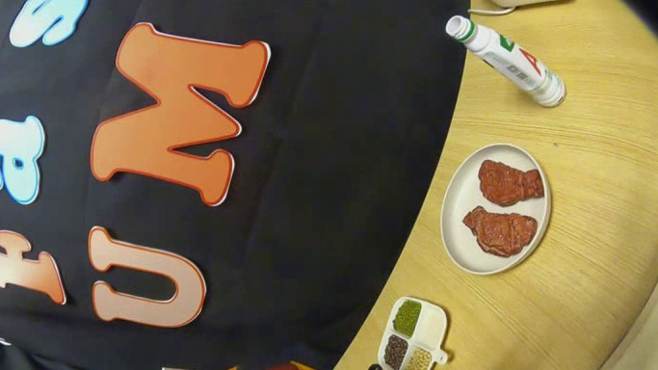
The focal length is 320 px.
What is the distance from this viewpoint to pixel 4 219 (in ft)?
1.351

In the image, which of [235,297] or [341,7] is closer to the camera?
[341,7]

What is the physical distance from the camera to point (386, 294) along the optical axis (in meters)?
0.652

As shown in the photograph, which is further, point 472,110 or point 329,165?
point 329,165

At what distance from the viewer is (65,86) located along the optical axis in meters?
0.432

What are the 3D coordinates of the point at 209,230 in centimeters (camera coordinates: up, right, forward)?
(-10.6, -24.9, 60.5)

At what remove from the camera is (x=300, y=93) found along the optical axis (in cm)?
58.4

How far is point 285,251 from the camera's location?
2.198 feet

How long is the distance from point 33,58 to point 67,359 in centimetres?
93.5

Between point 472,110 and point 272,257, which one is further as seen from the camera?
point 272,257

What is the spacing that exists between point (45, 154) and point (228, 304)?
0.598 m

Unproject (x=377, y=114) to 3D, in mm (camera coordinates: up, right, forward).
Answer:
(171, 107, 640)

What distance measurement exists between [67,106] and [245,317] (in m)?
0.712

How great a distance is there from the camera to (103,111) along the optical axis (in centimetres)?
47.5

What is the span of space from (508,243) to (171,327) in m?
0.780

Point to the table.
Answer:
(604, 128)

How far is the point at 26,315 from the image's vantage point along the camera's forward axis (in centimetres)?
45.6

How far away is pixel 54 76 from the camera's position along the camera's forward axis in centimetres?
41.7
